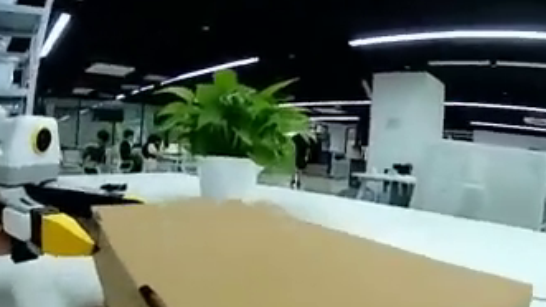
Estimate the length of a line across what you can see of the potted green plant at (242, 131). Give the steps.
Physical size ≈ 28.3 cm
Endpoints: (190, 148), (303, 112)
Size in pixels = sqrt((303 - 190)^2 + (148 - 112)^2) = 119 px
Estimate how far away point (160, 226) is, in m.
0.216
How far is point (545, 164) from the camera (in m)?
0.886
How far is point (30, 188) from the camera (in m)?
0.255
